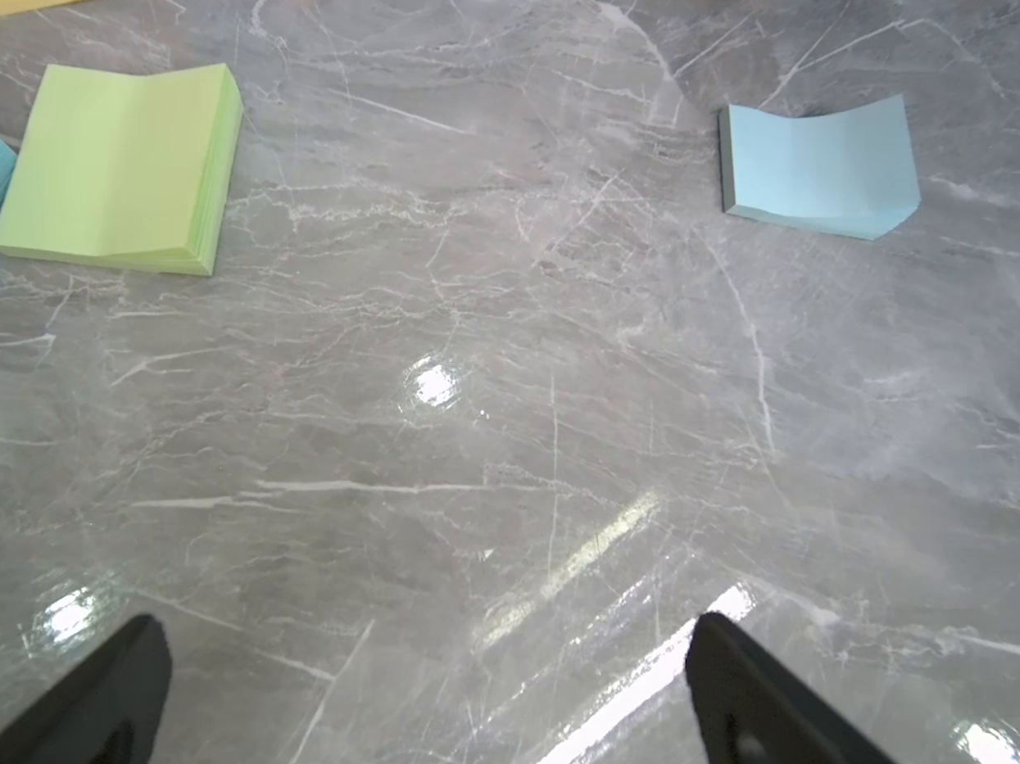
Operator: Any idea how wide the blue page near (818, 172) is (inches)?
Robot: about 2.2 inches
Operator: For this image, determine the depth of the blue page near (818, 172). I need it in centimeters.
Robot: about 25.9 centimeters
